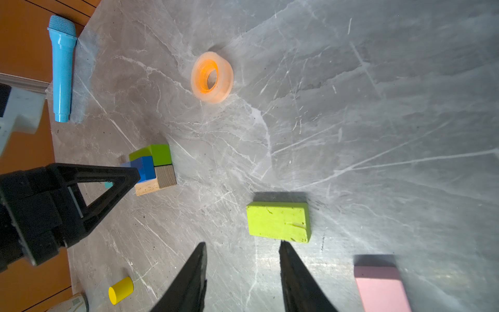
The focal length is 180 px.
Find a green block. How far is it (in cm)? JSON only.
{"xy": [276, 220], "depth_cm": 16.9}
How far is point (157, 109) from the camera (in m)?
0.28
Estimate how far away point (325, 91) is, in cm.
15.6
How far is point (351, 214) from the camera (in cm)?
15.0
